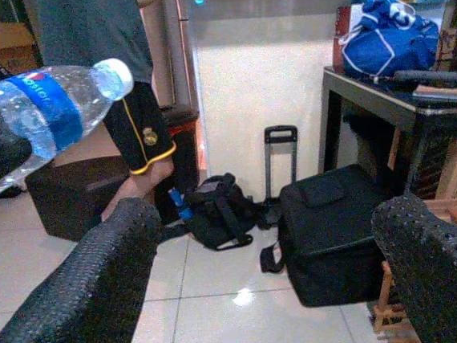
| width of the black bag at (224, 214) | 0.256 m |
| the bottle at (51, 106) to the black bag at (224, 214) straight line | 1.040 m |
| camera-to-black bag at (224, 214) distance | 1.221 m |
